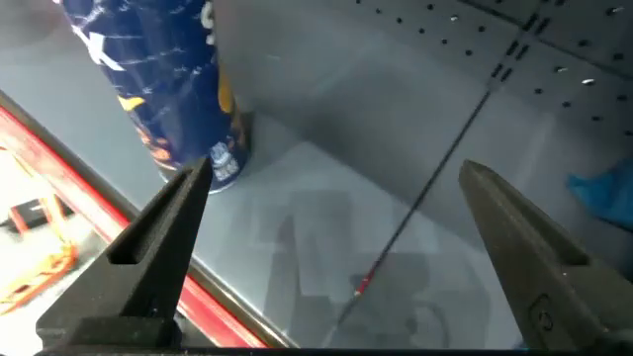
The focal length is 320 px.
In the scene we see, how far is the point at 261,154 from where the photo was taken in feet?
0.90

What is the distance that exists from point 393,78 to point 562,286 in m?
0.28

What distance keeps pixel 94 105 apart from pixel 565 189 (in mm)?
415

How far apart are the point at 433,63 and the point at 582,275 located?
1.000ft

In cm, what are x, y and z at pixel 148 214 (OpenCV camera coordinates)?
(-4.8, 1.1, 9.3)

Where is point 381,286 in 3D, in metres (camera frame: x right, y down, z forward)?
(0.044, 0.075, 0.224)

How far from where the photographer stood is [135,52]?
0.441 feet

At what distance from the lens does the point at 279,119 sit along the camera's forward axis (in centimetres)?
29.4

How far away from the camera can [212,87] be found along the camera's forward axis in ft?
0.56

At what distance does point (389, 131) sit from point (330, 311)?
0.16 meters

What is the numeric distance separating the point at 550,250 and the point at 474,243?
0.17 meters

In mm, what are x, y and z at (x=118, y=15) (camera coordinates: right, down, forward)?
(-74, -60, 121)

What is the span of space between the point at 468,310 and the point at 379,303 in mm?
61

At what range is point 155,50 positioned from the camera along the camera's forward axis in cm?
13.7

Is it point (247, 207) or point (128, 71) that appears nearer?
point (128, 71)

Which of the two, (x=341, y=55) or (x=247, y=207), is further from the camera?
(x=341, y=55)

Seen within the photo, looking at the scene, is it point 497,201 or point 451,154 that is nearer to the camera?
point 497,201

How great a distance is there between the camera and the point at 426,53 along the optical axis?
0.34 metres

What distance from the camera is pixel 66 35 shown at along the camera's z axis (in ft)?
1.11

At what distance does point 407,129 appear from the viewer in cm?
29.9

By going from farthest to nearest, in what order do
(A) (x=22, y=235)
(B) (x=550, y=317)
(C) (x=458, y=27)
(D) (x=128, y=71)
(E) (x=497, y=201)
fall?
(A) (x=22, y=235) > (C) (x=458, y=27) > (D) (x=128, y=71) > (E) (x=497, y=201) > (B) (x=550, y=317)

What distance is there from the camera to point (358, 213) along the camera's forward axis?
252mm

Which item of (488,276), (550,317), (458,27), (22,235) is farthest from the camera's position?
(22,235)
